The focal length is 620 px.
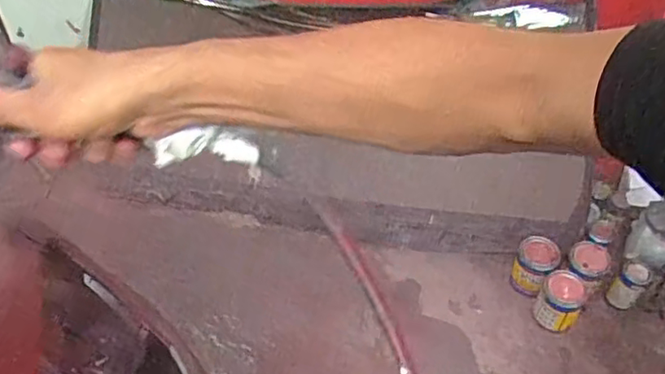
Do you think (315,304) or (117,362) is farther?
(315,304)

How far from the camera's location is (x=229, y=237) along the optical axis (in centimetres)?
161.1

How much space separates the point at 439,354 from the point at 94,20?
1.133m

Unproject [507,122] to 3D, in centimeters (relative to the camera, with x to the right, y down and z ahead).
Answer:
(10.5, -3.9, 37.1)

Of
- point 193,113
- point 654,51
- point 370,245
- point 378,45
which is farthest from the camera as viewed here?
point 370,245

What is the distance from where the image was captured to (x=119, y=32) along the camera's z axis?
57.49 inches

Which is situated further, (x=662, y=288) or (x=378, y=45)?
(x=662, y=288)

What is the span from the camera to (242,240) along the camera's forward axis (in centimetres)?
161.8

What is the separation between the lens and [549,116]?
36.1 centimetres

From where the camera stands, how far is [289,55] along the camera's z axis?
0.384 meters

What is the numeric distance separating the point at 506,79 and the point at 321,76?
11.1 cm

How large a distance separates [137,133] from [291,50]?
127 mm

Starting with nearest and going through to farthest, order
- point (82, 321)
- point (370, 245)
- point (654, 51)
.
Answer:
point (654, 51) < point (82, 321) < point (370, 245)

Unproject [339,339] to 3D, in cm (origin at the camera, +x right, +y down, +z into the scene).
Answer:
(1.7, 36.4, 147.1)

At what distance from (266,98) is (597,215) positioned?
1281 mm

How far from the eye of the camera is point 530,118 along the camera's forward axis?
1.199 feet

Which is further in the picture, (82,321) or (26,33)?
(26,33)

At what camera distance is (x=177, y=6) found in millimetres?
1484

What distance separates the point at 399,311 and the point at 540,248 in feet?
1.210

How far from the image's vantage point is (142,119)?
412mm

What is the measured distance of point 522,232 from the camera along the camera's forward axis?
61.38 inches

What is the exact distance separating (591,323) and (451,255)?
1.218 feet

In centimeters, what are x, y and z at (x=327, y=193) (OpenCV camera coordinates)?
(-1.3, 1.6, 164.2)
